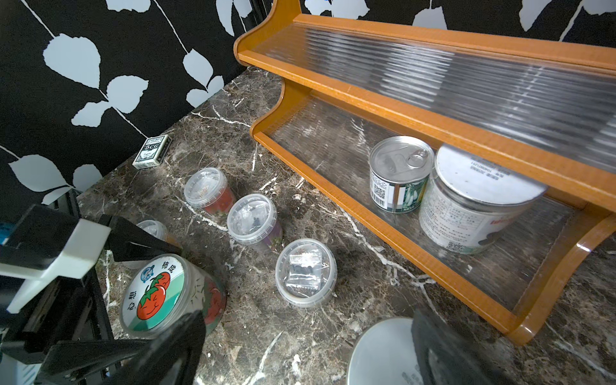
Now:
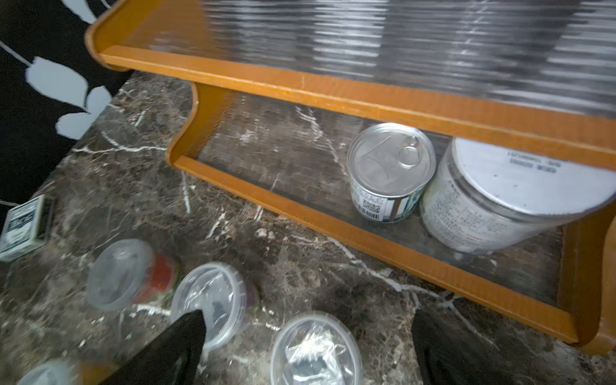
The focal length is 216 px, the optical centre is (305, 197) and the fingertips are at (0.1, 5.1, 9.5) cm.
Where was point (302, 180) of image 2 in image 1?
[338, 170]
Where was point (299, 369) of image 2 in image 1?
[295, 269]
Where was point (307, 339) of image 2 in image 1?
[306, 252]
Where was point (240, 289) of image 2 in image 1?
[273, 215]
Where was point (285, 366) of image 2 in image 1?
[286, 265]
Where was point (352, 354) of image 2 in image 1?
[331, 271]
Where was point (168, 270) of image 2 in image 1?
[230, 199]
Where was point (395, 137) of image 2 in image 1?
[410, 147]
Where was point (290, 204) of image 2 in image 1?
[324, 181]
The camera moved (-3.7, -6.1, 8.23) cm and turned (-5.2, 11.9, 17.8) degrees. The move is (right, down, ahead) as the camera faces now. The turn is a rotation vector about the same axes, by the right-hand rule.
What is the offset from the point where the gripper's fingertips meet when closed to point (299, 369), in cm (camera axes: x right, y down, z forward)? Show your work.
In image 1: (295, 269)
Lens distortion: small
Without the rotation = (295, 269) rotated by (5.2, -11.9, -17.8) degrees = (270, 256)
Parallax in y = 256 - 369 = -113 px
Pixels from centre = 256 - 197 = 59 px
Depth = (focal length * move down - pixels from centre * move ahead) / parallax = (216 * (-6.1) - 59 * 8.23) / (-113) = (-1317.6 - 485.57) / (-113) = -1803.17 / (-113) = 16.0 cm
Right of the camera ≈ -0.4 cm
Down from the camera ≈ 11.9 cm
From the fingertips = (right, down, depth) - fingertips = (-0.4, 11.9, 16.0) - (0.1, 5.1, 9.5) = (-0.5, 6.8, 6.5) cm
Would closing now pinch that exact spot? no
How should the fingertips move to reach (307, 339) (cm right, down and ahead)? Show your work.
In image 1: (306, 252)
Lens distortion: small
Without the rotation = (306, 252) rotated by (5.2, -11.9, -17.8) degrees = (275, 236)
Parallax in y = 236 - 339 = -103 px
Pixels from centre = 236 - 197 = 39 px
Depth = (focal length * move down - pixels from centre * move ahead) / parallax = (216 * (-6.1) - 39 * 8.23) / (-103) = (-1317.6 - 320.97) / (-103) = -1638.57 / (-103) = 15.9 cm
Right of the camera ≈ 0.2 cm
Down from the camera ≈ 9.7 cm
From the fingertips = (right, down, depth) - fingertips = (0.2, 9.7, 15.9) - (0.1, 5.1, 9.5) = (0.1, 4.6, 6.4) cm
Would closing now pinch that exact spot? no
